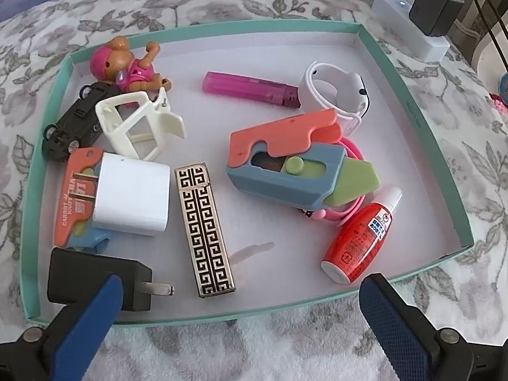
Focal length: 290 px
If the gripper were directly over the red glue bottle seen at (361, 239) but should be over the white charger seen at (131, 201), which way should it shift to correct the error, right or left? Left.
In a photo editor, should I drag the red glue bottle seen at (361, 239) right or left to bring it horizontally closer to the patterned lighter? Left.
To bring the white charger toward the patterned lighter, should the gripper drag it leftward in the image? No.
